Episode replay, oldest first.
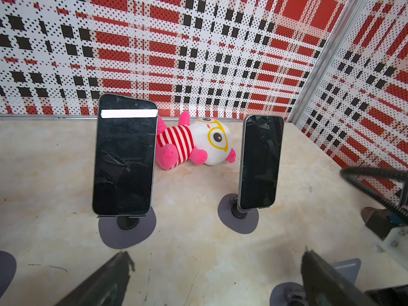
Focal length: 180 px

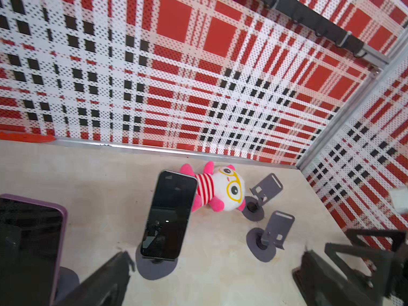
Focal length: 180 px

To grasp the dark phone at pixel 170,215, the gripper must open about 69 mm.
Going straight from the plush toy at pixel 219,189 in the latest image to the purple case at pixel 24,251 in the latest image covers 353 mm.
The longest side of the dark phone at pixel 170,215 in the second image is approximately 155 mm.
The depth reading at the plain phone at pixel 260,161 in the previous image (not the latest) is 294 mm.
